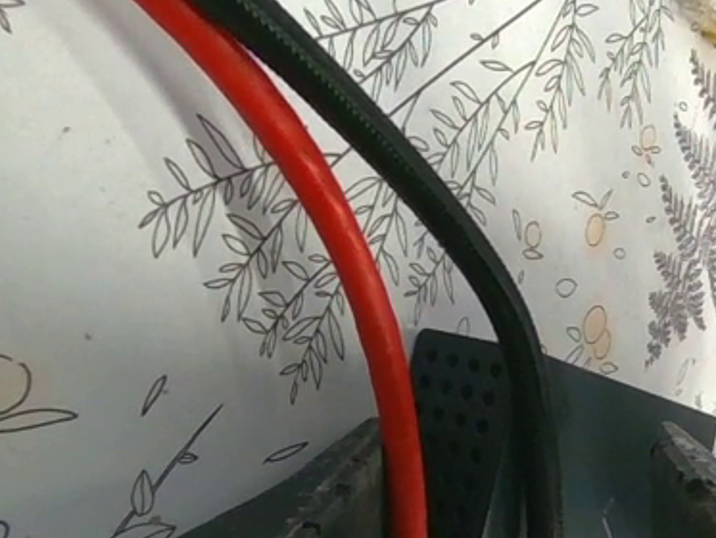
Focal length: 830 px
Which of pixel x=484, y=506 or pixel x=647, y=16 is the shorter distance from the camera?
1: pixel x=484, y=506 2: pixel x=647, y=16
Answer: 1
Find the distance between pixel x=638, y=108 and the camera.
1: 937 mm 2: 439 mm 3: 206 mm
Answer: 3
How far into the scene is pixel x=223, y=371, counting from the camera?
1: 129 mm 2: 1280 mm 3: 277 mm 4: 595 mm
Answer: 1
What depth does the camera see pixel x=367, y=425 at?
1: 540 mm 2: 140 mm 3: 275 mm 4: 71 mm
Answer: 2
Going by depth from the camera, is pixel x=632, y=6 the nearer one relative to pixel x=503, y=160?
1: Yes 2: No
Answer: 2
